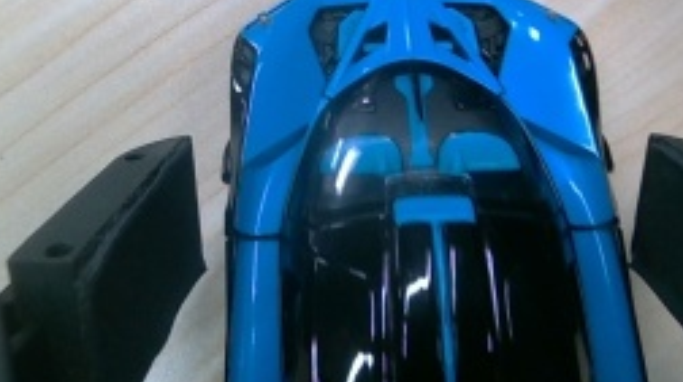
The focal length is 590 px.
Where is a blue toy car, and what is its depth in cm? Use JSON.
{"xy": [432, 326], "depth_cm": 6.5}
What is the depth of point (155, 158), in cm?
8.5
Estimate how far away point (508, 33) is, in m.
0.09
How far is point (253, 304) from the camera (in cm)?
7.8
